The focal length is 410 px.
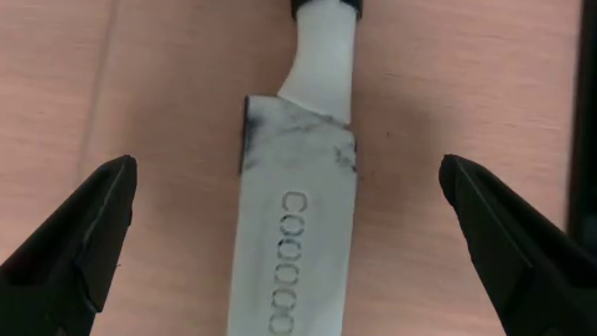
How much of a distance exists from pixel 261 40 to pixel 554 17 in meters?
0.13

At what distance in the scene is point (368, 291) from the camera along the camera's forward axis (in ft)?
0.56

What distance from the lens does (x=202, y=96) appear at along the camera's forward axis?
0.588 ft

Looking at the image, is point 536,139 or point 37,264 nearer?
point 37,264

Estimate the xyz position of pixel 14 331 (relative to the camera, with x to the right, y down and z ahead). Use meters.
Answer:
(-0.046, 0.026, 0.060)

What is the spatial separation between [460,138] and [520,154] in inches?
1.07

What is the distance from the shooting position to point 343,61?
0.539ft

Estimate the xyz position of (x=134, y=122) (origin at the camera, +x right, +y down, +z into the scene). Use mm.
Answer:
(-74, -21, 175)

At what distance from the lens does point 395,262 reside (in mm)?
174

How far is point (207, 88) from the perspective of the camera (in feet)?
0.59

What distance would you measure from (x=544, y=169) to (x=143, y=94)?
0.18 m

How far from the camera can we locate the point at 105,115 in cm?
17.4

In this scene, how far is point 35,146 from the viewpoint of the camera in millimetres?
169

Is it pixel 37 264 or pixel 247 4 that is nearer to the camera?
pixel 37 264

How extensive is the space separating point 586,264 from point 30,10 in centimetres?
22.6

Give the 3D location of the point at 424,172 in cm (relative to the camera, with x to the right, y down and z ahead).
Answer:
(5.4, 0.2, 18.1)

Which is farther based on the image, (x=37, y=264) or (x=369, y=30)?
(x=369, y=30)

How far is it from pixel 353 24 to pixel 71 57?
0.418 ft

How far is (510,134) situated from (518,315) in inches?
4.44

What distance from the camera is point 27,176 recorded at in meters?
0.17

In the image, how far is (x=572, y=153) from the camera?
0.19 m
